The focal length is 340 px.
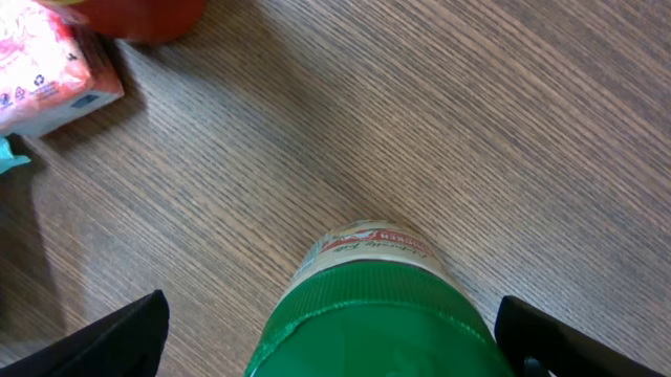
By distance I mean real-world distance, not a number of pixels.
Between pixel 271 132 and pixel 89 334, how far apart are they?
0.104 meters

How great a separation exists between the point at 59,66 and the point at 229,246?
0.101 m

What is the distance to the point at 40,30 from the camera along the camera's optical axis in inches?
5.23

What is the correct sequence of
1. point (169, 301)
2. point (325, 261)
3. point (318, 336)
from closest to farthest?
point (318, 336) < point (325, 261) < point (169, 301)

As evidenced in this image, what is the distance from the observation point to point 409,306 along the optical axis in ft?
0.234

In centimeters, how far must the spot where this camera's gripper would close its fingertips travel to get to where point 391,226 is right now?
5.5

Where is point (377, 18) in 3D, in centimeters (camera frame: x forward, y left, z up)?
(14.4, -2.0, 7.2)

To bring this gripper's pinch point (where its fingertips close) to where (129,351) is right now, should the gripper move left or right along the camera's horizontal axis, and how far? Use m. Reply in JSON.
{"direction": "left", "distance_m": 0.047}

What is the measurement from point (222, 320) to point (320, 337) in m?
0.113

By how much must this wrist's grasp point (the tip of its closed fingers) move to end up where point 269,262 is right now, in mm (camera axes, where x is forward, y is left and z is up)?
(65, 29, 0)

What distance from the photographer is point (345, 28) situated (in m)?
0.146

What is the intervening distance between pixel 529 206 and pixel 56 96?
7.97 inches

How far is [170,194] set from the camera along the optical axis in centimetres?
16.1

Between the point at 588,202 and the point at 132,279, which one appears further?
the point at 132,279

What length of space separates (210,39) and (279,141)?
2.18 inches

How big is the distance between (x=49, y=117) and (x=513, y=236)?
20.9cm

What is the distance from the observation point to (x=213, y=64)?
6.01 inches

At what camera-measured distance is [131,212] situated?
0.164 metres

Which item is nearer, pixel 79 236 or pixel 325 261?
pixel 325 261

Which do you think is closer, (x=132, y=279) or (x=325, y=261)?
(x=325, y=261)

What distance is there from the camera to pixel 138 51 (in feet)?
0.510

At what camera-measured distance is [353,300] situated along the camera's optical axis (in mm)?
73

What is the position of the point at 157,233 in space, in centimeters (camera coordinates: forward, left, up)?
(16.4, 8.4, -2.2)

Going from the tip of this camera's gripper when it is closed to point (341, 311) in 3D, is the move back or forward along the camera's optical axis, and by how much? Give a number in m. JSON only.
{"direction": "back", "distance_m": 0.023}

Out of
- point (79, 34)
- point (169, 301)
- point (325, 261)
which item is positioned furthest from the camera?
point (169, 301)

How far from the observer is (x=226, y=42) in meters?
0.151

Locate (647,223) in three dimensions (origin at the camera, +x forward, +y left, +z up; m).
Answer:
(0.142, -0.133, -0.015)
